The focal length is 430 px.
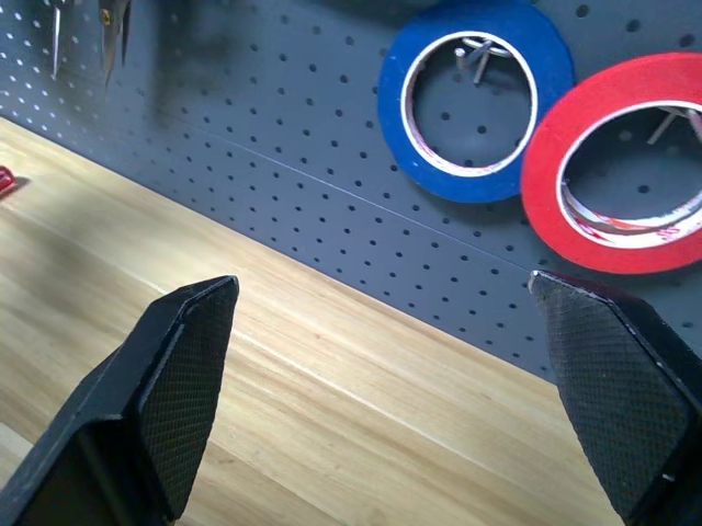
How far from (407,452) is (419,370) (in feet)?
0.223

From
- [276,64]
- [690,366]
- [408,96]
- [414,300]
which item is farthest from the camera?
[414,300]

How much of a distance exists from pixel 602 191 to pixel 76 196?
0.469 metres

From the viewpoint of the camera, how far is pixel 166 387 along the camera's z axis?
65 millimetres

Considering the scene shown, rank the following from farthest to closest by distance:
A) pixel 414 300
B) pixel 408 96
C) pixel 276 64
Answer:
pixel 414 300
pixel 276 64
pixel 408 96

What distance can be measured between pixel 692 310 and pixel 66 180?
1.846ft

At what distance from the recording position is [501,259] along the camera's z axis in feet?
1.028

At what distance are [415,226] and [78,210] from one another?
1.100 feet

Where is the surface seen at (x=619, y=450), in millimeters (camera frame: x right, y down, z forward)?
(45, 31, 70)

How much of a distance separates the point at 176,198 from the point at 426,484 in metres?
0.362

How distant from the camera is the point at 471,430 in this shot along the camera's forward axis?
0.318 m

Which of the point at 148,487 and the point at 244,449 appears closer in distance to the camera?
the point at 148,487

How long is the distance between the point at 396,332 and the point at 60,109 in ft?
1.459

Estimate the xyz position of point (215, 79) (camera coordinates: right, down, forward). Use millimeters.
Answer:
(-101, -145, 339)

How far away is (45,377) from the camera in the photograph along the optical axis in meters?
0.309

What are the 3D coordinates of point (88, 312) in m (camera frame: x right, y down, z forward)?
(-0.209, 0.041, 0.350)

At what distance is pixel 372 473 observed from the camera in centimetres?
28.8

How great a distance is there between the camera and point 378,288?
38.9cm

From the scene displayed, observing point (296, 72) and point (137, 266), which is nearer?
point (296, 72)

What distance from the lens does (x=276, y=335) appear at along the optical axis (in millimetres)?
355

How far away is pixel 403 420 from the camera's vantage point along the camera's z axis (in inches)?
12.48

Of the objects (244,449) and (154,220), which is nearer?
(244,449)

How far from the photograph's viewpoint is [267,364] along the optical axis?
0.336 m
